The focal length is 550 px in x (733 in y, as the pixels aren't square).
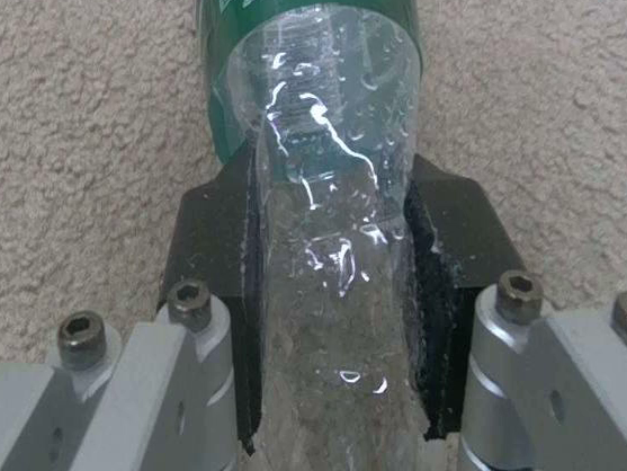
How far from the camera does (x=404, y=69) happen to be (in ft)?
0.383

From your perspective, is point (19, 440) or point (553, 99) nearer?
point (19, 440)

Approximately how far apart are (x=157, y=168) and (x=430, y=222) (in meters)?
0.096

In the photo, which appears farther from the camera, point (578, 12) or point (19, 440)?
point (578, 12)

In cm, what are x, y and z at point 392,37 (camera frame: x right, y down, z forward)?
(1.7, -3.2, 11.6)

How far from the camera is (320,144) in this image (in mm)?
112

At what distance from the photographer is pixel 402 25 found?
118 mm

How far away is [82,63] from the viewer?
174 millimetres

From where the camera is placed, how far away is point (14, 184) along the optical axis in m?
0.160

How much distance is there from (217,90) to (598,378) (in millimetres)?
87

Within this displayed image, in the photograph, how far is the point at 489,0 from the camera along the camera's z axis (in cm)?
19.7

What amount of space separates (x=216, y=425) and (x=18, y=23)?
14.3 centimetres

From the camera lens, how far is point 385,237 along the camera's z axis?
109 millimetres

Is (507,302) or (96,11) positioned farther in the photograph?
(96,11)

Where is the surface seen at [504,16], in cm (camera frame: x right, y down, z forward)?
(6.8, -5.9, 19.6)

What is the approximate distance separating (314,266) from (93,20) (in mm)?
120

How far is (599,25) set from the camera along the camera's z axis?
199mm

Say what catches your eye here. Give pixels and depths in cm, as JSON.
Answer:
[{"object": "bottle", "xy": [307, 26], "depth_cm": 11.2}]
